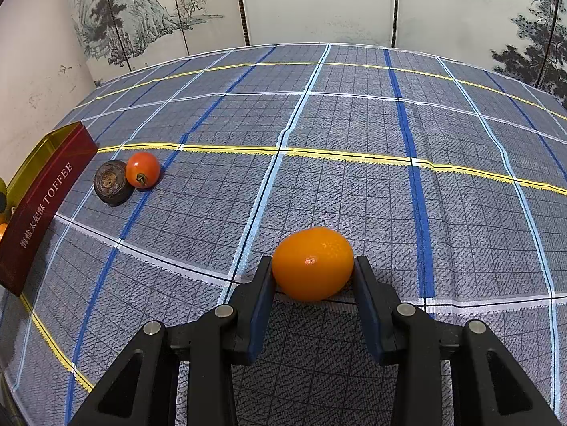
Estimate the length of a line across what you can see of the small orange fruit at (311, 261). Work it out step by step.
Physical size ≈ 3.2 cm
Endpoints: (302, 231), (324, 298)
Size in pixels = √((324 − 302)² + (298 − 231)²) = 71 px
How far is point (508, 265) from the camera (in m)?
0.12
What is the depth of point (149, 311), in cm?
11.2
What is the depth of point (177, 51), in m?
0.95
